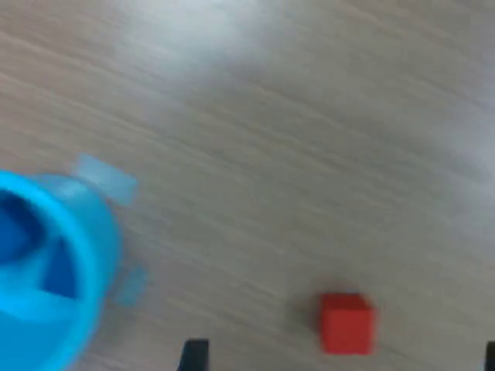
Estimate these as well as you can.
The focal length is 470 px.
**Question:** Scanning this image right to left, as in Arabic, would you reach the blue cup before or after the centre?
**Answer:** after

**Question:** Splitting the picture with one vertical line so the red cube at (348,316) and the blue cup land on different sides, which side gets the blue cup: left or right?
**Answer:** left

